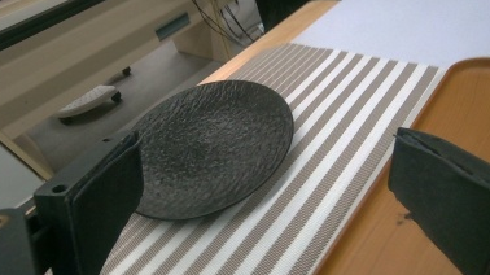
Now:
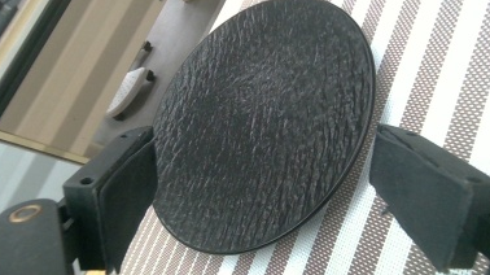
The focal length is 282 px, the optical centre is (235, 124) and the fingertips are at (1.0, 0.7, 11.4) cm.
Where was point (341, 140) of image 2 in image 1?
[259, 172]
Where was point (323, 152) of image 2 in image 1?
[246, 176]
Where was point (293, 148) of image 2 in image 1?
[230, 171]
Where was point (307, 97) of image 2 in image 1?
[250, 146]
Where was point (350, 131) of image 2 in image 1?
[266, 168]
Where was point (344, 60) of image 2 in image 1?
[278, 132]
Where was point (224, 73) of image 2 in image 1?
[202, 113]
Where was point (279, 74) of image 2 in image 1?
[238, 127]
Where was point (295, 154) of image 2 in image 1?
[230, 174]
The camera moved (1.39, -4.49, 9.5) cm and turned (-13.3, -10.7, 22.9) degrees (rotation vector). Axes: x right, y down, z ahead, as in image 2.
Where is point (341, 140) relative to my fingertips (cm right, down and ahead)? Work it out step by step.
Match in image 1: (259, 172)
Lens distortion: small
Without the rotation = (259, 172) rotated by (13.3, 10.7, -22.9) degrees = (316, 84)
Disparity in y = 84 - 140 = -56 px
Pixels from centre = 84 - 124 = -40 px
Depth = (focal length * move down - pixels from centre * move ahead) / disparity = (282 * (-4.49) - (-40) * 9.5) / (-56) = (-1266.18 - (-380)) / (-56) = -886.18 / (-56) = 15.8 cm
Right of the camera = (x - centre x) * depth / focal length = (341 - 235) * 15.8 / 282 = 5.9 cm
Down from the camera = (y - centre y) * depth / focal length = (140 - 124) * 15.8 / 282 = 0.9 cm
Offset = (right, down, depth) - fingertips = (5.9, 0.9, 15.8) - (1.0, 0.7, 11.4) = (4.9, 0.2, 4.4) cm
Between the fingers? no
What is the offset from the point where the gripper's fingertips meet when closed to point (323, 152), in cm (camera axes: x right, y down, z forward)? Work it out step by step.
Match in image 1: (246, 176)
Lens distortion: small
Without the rotation = (246, 176) rotated by (13.3, 10.7, -22.9) degrees = (305, 93)
Disparity in y = 93 - 152 = -59 px
Pixels from centre = 93 - 124 = -31 px
Depth = (focal length * move down - pixels from centre * move ahead) / disparity = (282 * (-4.49) - (-31) * 9.5) / (-59) = (-1266.18 - (-294.5)) / (-59) = -971.68 / (-59) = 16.5 cm
Right of the camera = (x - centre x) * depth / focal length = (323 - 235) * 16.5 / 282 = 5.1 cm
Down from the camera = (y - centre y) * depth / focal length = (152 - 124) * 16.5 / 282 = 1.6 cm
Offset = (right, down, depth) - fingertips = (5.1, 1.6, 16.5) - (1.0, 0.7, 11.4) = (4.1, 0.9, 5.1) cm
Between the fingers? no
